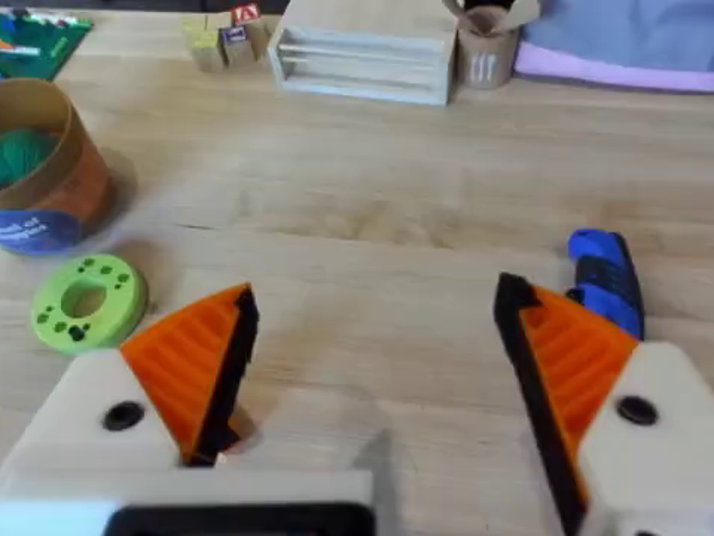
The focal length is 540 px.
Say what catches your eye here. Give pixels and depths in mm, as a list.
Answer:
- blue screwdriver [607, 279]: 404 mm
- white rack [366, 60]: 554 mm
- tan bucket [9, 164]: 428 mm

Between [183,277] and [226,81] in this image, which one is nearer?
[183,277]

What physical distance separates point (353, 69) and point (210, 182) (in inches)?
7.43

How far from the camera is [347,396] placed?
413 millimetres

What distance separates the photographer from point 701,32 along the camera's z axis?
1.601 ft

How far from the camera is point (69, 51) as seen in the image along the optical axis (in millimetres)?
660

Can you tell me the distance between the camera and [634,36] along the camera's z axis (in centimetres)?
50.2

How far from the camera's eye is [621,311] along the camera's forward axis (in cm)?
38.9

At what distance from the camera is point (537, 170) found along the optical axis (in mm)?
504

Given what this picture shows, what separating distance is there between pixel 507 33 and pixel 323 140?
0.677 ft

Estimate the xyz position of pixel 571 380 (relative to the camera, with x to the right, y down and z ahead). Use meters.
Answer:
(0.053, 0.028, 0.133)

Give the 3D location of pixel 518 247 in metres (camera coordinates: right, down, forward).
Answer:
(0.138, -0.017, 0.464)

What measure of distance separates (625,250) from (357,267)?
0.701ft

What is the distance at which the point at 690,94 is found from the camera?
0.534 m

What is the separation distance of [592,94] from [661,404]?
0.505 m

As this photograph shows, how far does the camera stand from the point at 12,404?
0.435m

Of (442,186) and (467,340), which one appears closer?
(467,340)

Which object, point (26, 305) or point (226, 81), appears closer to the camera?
point (26, 305)
